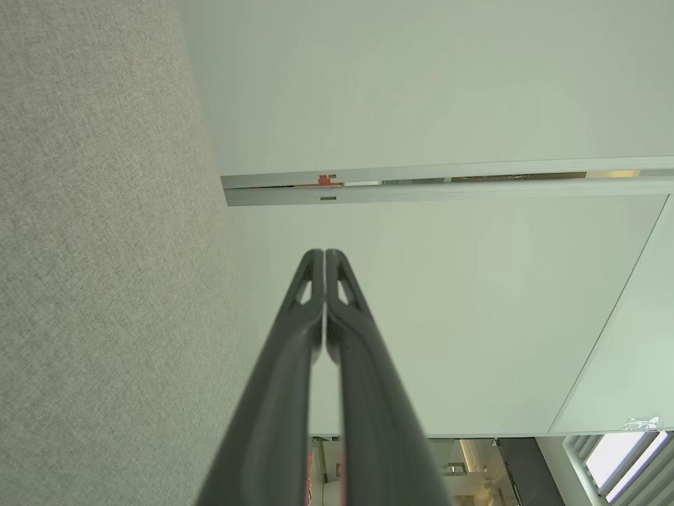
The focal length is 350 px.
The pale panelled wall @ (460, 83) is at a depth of 629 millimeters.
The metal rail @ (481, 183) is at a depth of 747 millimeters.
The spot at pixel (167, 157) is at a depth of 274 millimeters.
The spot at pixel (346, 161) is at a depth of 707 millimeters.
